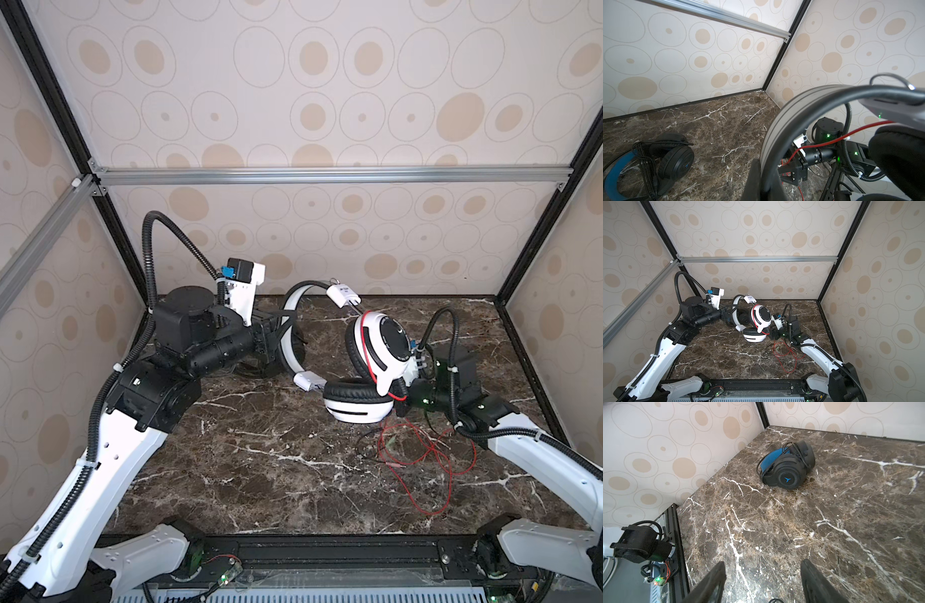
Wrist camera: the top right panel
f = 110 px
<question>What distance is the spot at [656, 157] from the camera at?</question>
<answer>37 centimeters.</answer>
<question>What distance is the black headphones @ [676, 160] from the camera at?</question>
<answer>34 centimeters.</answer>
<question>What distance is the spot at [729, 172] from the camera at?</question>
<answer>46 centimeters.</answer>
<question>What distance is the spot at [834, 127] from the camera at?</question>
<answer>30 centimeters.</answer>
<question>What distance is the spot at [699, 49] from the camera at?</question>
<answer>49 centimeters.</answer>
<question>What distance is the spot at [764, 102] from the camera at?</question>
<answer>86 centimeters.</answer>
